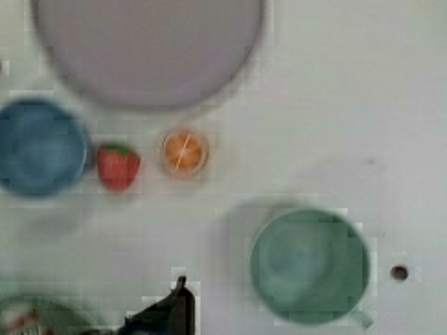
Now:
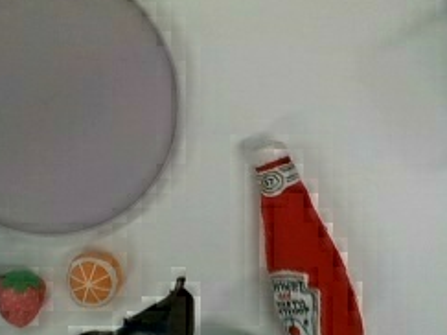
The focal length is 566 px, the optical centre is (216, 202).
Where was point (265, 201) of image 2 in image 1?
hidden
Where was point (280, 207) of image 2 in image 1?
hidden
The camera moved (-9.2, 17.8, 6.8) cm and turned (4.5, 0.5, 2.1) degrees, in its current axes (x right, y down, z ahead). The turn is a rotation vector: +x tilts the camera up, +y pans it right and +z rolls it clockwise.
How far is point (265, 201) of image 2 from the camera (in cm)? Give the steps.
Match in image 1: hidden, so can't triangulate
Estimated depth ≈ 52.6 cm
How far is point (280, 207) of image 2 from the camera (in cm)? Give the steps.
Match in image 1: hidden, so can't triangulate
Estimated depth ≈ 51.8 cm
